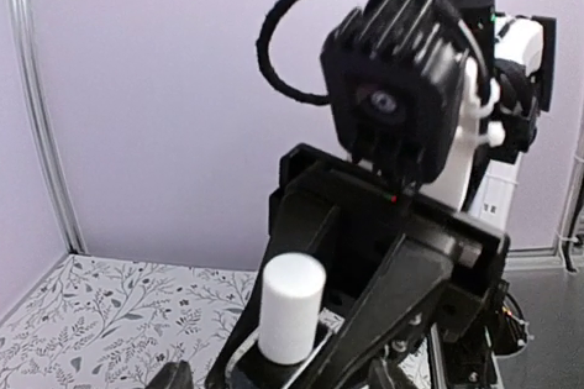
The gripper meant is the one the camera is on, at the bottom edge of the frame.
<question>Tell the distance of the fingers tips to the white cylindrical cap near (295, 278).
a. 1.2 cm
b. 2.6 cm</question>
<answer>b</answer>
